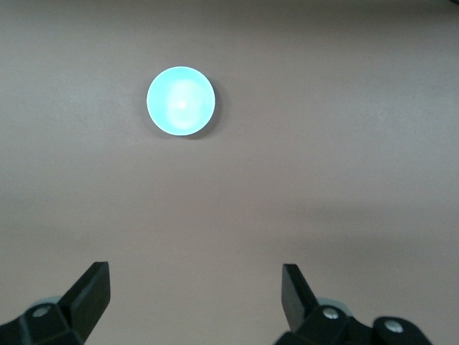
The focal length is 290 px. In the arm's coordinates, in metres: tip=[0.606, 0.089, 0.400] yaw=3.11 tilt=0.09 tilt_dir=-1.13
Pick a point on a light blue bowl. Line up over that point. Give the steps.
Light blue bowl: pixel (181, 101)
Where the gripper would land: (219, 186)
Gap right in the picture ≈ -0.068 m
Gap up in the picture ≈ 0.163 m
Picture right, in the arm's axes = (cos(yaw), sin(yaw)) = (cos(3.11), sin(3.11)) = (-1.000, 0.032)
Picture up, in the arm's axes = (-sin(yaw), cos(yaw)) = (-0.032, -1.000)
Move = gap right × picture right + gap up × picture up = -0.068 × (-1.000, 0.032) + 0.163 × (-0.032, -1.000) = (0.063, -0.165) m
Goal = tip + move = (0.606, 0.089) + (0.063, -0.165) = (0.669, -0.076) m
Distance to move = √(0.063² + (-0.165)²) = 0.177 m
Lined up already (within 0.02 m)? 0.177 ≥ 0.02, so no
